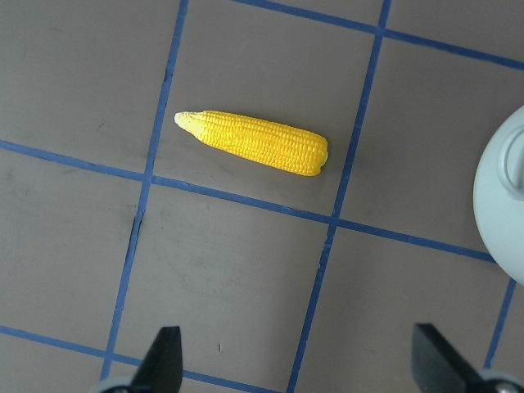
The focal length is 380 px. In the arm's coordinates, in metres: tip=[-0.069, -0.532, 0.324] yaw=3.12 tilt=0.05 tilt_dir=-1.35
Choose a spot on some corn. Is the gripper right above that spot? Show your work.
Corn: at (281, 146)
Where the gripper would land: (277, 229)
Offset right in the image ≈ 0.004 m
Offset up in the image ≈ 0.100 m
Image right, in the arm's axes = (cos(yaw), sin(yaw)) = (cos(3.12), sin(3.12)) = (-1.000, 0.022)
Image up, in the arm's axes = (-sin(yaw), cos(yaw)) = (-0.022, -1.000)
Move = offset right × image right + offset up × image up = 0.004 × (-1.000, 0.022) + 0.100 × (-0.022, -1.000) = (-0.006, -0.100) m
Goal = tip + move = (-0.069, -0.532) + (-0.006, -0.100) = (-0.075, -0.632) m
Distance to move = √((-0.006)² + (-0.100)²) = 0.100 m
Lined up (within 0.02 m)? 0.100 ≥ 0.02, so no
